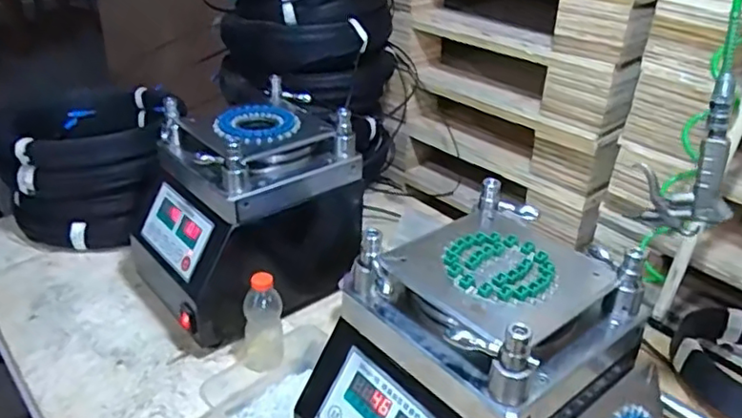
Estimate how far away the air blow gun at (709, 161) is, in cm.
64.0
